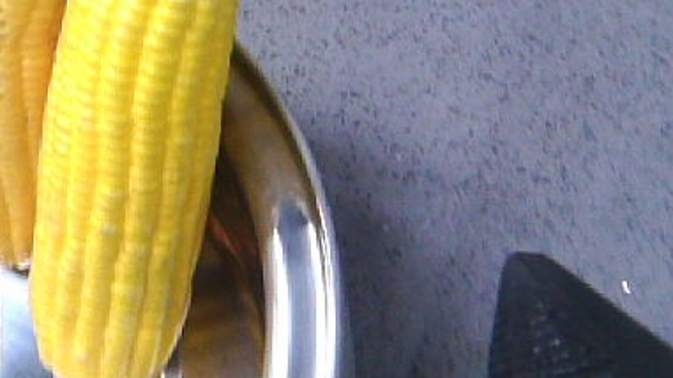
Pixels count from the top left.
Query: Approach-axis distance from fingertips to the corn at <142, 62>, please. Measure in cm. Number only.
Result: 9.6
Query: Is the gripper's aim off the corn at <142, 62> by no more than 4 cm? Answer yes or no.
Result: yes
